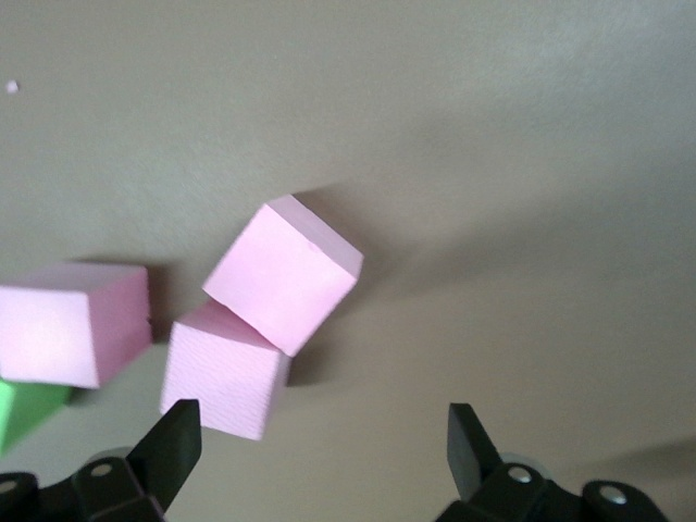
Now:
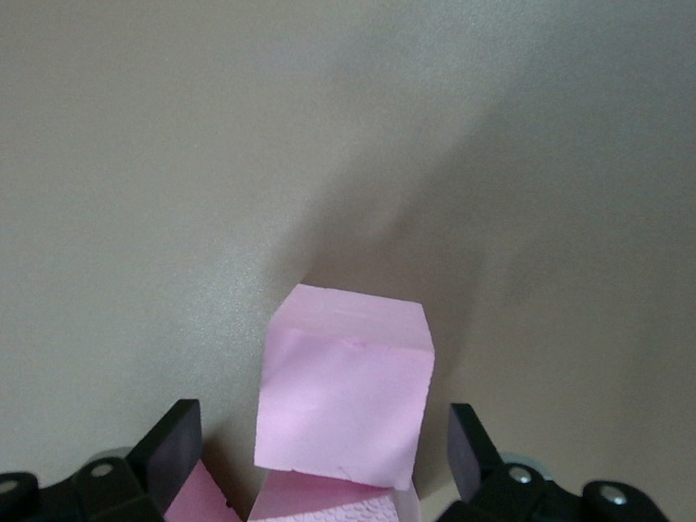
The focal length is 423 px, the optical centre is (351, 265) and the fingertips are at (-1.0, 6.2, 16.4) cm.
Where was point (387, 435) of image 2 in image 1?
[297, 316]
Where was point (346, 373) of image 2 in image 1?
[294, 262]
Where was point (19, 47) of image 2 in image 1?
out of view
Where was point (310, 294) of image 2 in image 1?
[296, 204]
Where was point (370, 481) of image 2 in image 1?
[270, 338]
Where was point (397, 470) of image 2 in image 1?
[291, 340]
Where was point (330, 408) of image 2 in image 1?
[272, 278]
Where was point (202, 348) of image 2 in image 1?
[195, 199]
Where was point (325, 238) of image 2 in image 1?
[325, 175]
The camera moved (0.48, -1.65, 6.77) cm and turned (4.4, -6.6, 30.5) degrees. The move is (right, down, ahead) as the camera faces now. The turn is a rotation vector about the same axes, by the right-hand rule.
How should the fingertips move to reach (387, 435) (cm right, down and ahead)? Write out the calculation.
In image 1: (297, 316)
Lens distortion: small
With the camera's turn undone = (297, 316) rotated by (-4.4, 6.6, -30.5) degrees = (385, 356)
Shift in y = 356 - 435 = -79 px
Pixels from centre = 356 - 265 = 91 px
Depth = (focal length * move down - pixels from centre * move ahead) / shift = (423 * (-1.65) - 91 * 6.77) / (-79) = (-697.95 - 616.07) / (-79) = -1314.02 / (-79) = 16.6 cm
Right of the camera = (x - centre x) * depth / focal length = (387 - 351) * 16.6 / 423 = 1.4 cm
Down from the camera = (y - centre y) * depth / focal length = (435 - 265) * 16.6 / 423 = 6.7 cm
Offset = (right, down, depth) - fingertips = (1.4, 6.7, 16.6) - (-1.0, 6.2, 16.4) = (2.4, 0.5, 0.2) cm
Between the fingers? maybe
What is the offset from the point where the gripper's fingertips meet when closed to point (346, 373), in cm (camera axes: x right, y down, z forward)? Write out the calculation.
In image 1: (294, 262)
Lens distortion: small
With the camera's turn undone = (294, 262) rotated by (-4.4, 6.6, -30.5) degrees = (355, 310)
Shift in y = 310 - 373 = -63 px
Pixels from centre = 310 - 265 = 45 px
Depth = (focal length * move down - pixels from centre * move ahead) / shift = (423 * (-1.65) - 45 * 6.77) / (-63) = (-697.95 - 304.65) / (-63) = -1002.6 / (-63) = 15.9 cm
Right of the camera = (x - centre x) * depth / focal length = (346 - 351) * 15.9 / 423 = -0.2 cm
Down from the camera = (y - centre y) * depth / focal length = (373 - 265) * 15.9 / 423 = 4.1 cm
Offset = (right, down, depth) - fingertips = (-0.2, 4.1, 15.9) - (-1.0, 6.2, 16.4) = (0.8, -2.1, -0.5) cm
Between the fingers? no
